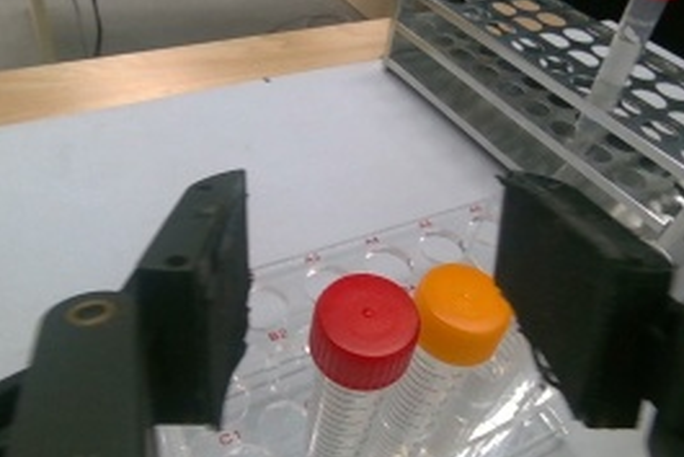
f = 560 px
Is the red cap at 365,329's width under 0.3 inches?
Options: Yes | No
Answer: No
